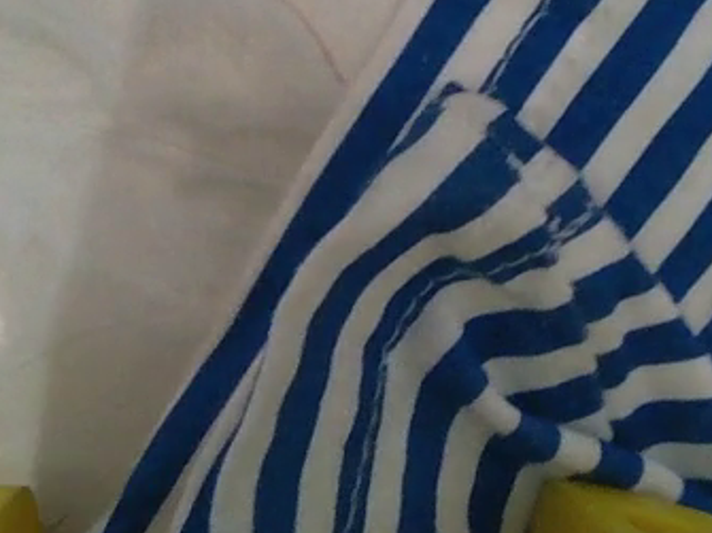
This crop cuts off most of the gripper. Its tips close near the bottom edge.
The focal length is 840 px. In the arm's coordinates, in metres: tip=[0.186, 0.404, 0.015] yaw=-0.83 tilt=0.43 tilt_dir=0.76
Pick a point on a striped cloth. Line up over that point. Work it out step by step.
Striped cloth: pixel (621, 228)
Going straight down, the gripper lands at: (288, 529)
Offset right in the image: about 0.036 m
Offset up in the image: about 0.033 m
Image right, in the arm's axes = (cos(yaw), sin(yaw)) = (cos(-0.83), sin(-0.83)) = (0.675, -0.738)
Image up, in the arm's axes = (-sin(yaw), cos(yaw)) = (0.738, 0.675)
Move = offset right * image right + offset up * image up = 0.036 * (0.675, -0.738) + 0.033 * (0.738, 0.675) = (0.049, -0.004) m
Target = tip + move = (0.186, 0.404) + (0.049, -0.004) = (0.235, 0.400) m
Distance to move = sqrt(0.049^2 + (-0.004)^2) = 0.049 m
Lined up to begin with (within 0.02 m)? 0.049 >= 0.02, so no
